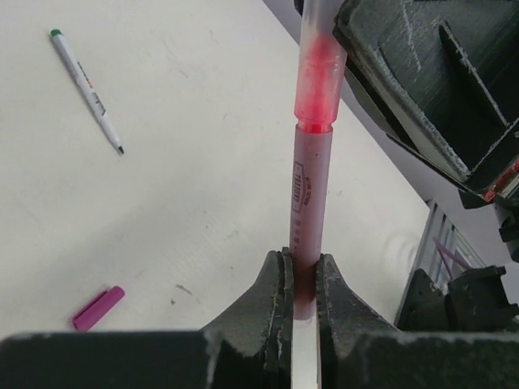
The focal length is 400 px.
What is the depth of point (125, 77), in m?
0.410
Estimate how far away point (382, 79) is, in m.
0.111
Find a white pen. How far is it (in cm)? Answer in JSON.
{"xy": [59, 39], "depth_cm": 36.5}
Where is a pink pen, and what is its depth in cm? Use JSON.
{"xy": [323, 54], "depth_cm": 9.9}
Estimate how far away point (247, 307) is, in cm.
9.2
